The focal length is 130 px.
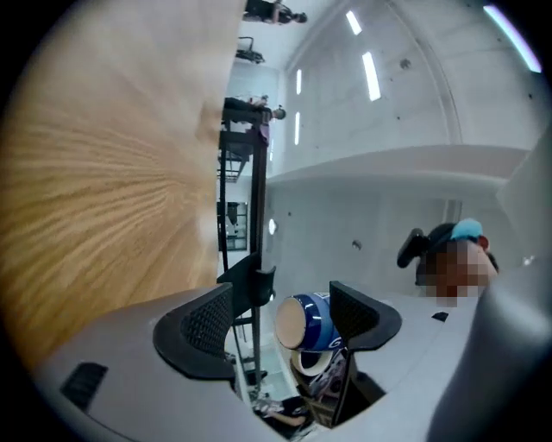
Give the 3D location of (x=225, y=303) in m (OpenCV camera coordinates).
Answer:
(-0.035, 0.054, 0.072)

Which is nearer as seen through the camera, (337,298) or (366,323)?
(366,323)

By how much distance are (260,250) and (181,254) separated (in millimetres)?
692

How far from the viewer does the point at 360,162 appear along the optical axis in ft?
4.39

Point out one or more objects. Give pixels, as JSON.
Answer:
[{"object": "cup", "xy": [310, 322]}]

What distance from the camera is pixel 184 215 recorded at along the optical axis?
18.5 centimetres

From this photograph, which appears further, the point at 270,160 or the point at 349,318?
the point at 270,160

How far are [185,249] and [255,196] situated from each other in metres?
0.61

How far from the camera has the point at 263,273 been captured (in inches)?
27.31

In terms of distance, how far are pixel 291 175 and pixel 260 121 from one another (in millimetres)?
2459

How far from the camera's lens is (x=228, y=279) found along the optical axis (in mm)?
568

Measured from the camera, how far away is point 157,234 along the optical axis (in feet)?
0.34

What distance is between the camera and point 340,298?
0.07 meters

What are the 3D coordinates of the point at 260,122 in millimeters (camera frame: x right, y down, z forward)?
(-107, -570, 655)

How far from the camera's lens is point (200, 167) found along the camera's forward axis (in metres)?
0.27

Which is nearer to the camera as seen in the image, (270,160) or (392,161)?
(392,161)

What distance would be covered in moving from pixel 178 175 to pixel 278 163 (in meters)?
5.42

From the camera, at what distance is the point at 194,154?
0.716 ft
